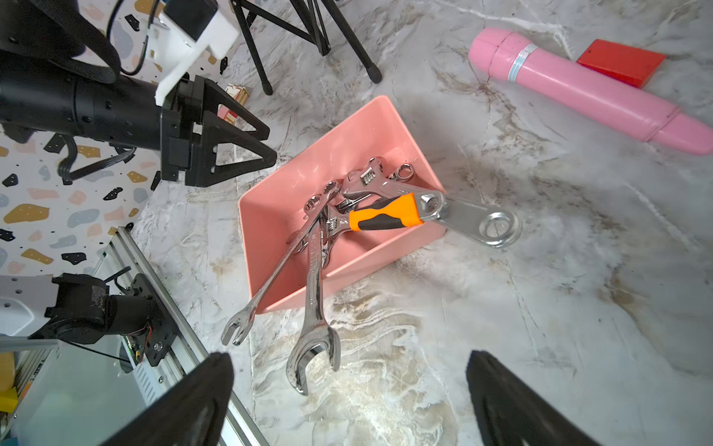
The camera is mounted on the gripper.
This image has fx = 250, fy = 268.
sideways move to the salmon-pink storage box located at (277, 216)	11.4 cm left
L/R of the orange-handled adjustable wrench located at (385, 216) w.r.t. gripper	right
the salmon-pink storage box located at (277, 216) depth along approach from the jaw tips	27.6 cm
